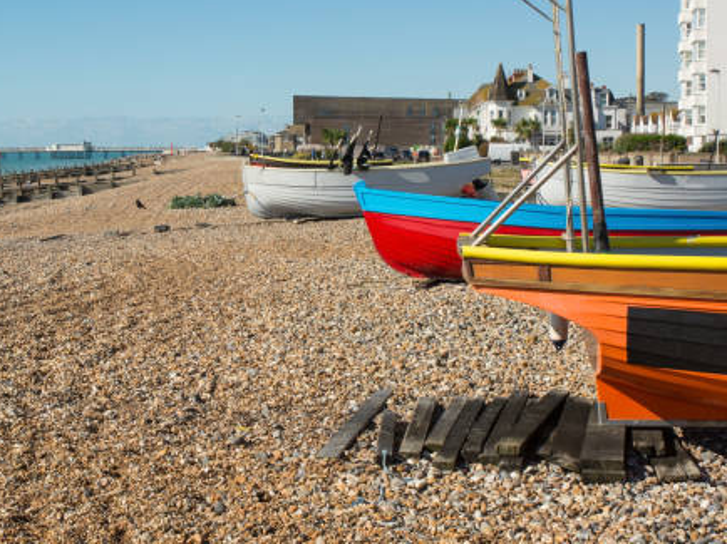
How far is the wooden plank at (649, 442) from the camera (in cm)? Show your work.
Opposite edges: (630, 442), (673, 443)
True size ≈ 31.5 cm
Size in the image = √((673 - 630)² + (443 - 442)²) = 43 px
Focal length ≈ 790 px
Distance = focal length × true size / size in the image = 790 × 31.5 / 43 = 578.7 cm
